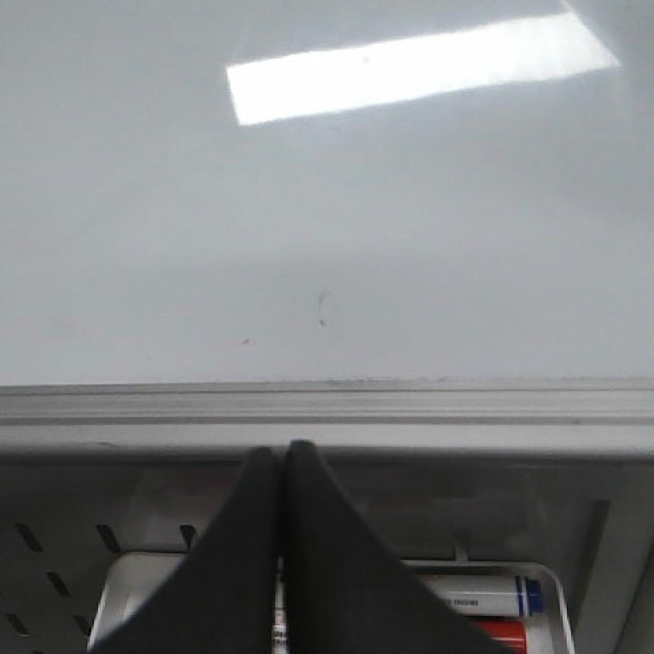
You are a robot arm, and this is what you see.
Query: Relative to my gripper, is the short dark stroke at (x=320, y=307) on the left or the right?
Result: Right.
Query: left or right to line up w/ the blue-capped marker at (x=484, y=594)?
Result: Right.
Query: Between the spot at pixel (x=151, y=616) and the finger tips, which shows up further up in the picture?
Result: The finger tips.
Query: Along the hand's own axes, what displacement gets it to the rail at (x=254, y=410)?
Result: 0.9 centimetres left, 2.5 centimetres down, 7.6 centimetres forward.
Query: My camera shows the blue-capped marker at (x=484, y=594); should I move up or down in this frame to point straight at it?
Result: Down.
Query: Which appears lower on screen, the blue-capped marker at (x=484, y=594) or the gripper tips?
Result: The blue-capped marker at (x=484, y=594).
